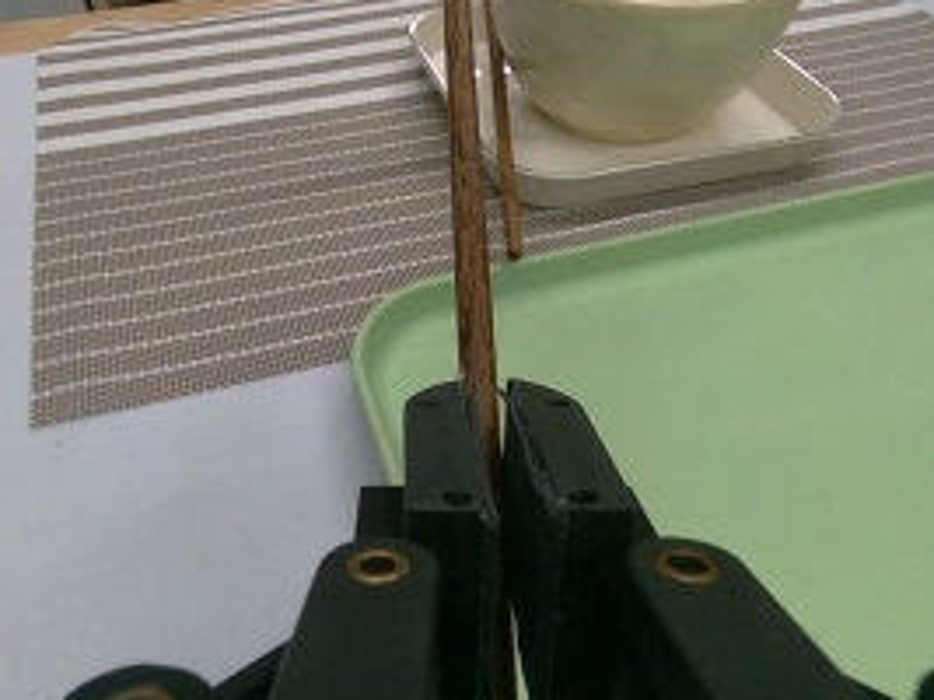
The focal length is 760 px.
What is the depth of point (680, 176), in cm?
28.5
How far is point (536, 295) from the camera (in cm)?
24.7
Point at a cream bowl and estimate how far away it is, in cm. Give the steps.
Pixel: (634, 54)
Edges: (508, 63), (760, 63)
Span in pixels = 760 - 508 = 252 px
True span ≈ 9.2 cm
Distance from the camera = focal length * true span / span in pixels = 760 * 9.2 / 252 = 27.7 cm
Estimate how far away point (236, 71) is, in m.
0.356
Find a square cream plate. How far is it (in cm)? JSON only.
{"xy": [764, 131], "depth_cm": 31.4}
